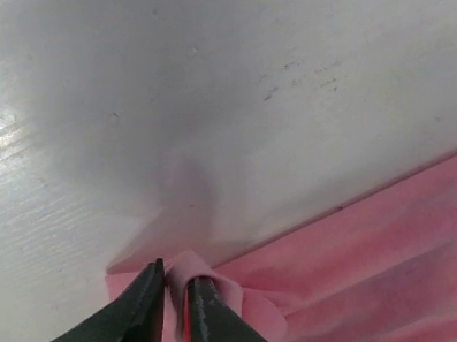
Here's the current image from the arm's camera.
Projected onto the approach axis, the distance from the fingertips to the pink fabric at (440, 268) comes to 4.3cm.
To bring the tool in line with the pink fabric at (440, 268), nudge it right.
